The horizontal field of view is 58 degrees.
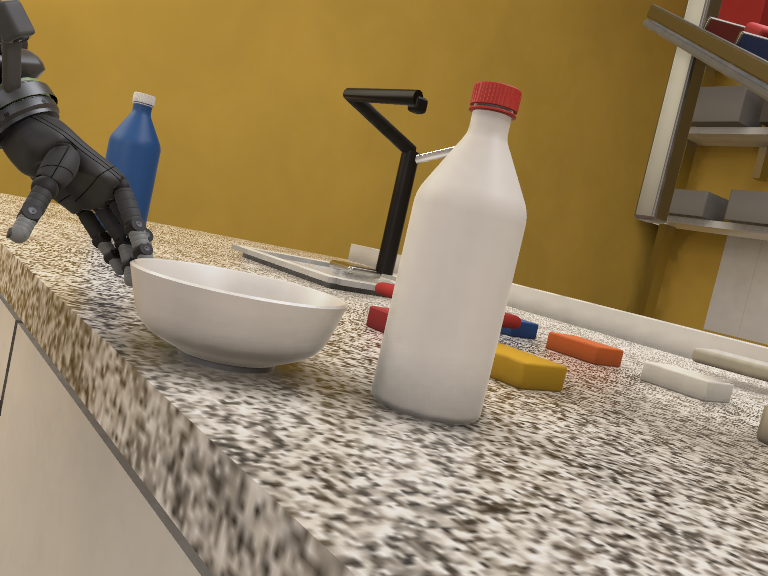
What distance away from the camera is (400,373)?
445mm

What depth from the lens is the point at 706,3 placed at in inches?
36.81

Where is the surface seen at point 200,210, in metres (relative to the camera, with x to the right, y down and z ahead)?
(-0.638, -0.269, 2.430)

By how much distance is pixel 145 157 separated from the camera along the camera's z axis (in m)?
1.37

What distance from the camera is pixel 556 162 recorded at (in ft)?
11.27

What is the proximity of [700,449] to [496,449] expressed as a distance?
228mm

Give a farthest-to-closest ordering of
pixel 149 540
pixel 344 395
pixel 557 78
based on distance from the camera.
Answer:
1. pixel 557 78
2. pixel 149 540
3. pixel 344 395

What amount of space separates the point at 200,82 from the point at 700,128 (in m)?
2.64

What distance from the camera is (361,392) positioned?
483mm

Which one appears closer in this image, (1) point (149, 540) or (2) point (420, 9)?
(1) point (149, 540)

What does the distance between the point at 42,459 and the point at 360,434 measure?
54.1 centimetres

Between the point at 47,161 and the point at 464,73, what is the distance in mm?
2665

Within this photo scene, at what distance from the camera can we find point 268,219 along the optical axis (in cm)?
258.8

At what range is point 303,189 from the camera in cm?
265.0

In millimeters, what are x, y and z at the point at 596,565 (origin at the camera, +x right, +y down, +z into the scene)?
(84, 110, 276)

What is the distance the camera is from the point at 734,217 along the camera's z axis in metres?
3.38

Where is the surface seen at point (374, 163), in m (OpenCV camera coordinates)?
(-0.038, -0.501, 2.815)

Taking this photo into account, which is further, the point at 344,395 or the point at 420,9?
the point at 420,9

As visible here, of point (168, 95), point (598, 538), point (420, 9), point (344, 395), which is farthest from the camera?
point (420, 9)

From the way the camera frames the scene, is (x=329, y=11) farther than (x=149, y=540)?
Yes

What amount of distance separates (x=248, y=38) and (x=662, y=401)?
6.803 ft

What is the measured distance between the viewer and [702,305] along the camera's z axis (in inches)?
153.19

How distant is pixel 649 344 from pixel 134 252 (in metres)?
1.25
